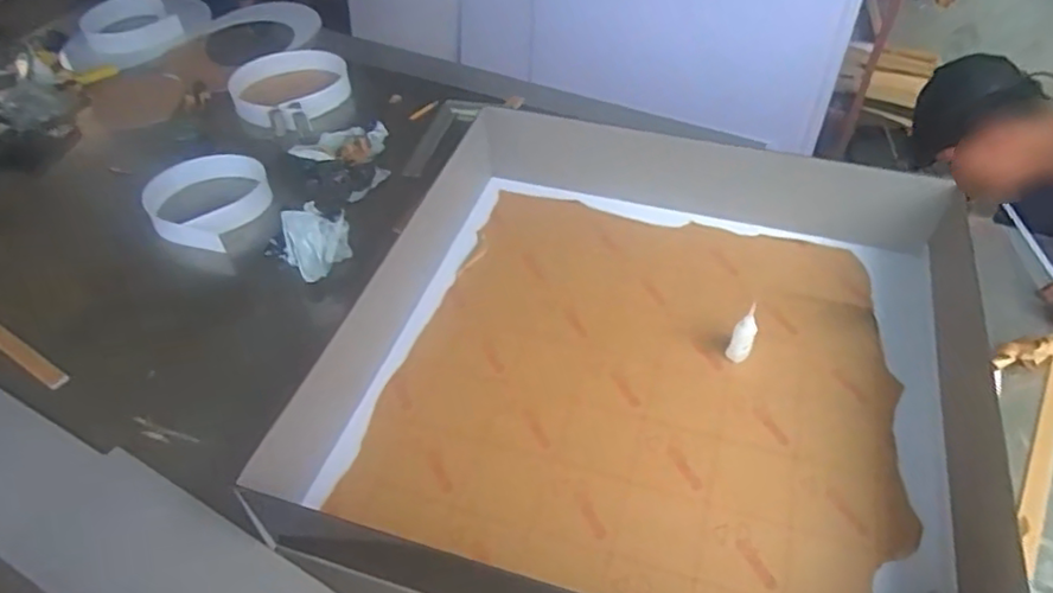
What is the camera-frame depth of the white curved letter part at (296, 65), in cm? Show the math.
Opposite edges: (229, 94), (348, 72)
Physical size across the view: about 25.5 cm
Size in pixels = sqrt((348 - 229)^2 + (94 - 72)^2) = 121 px
Focal length: about 720 px
Distance = focal length * physical size / size in pixels = 720 * 25.5 / 121 = 151.7 cm
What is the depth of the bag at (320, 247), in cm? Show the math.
Opposite edges: (310, 202), (310, 283)
Physical size across the view: about 12.6 cm
Size in pixels = 283 - 202 = 81 px
Distance = focal length * physical size / size in pixels = 720 * 12.6 / 81 = 112.0 cm
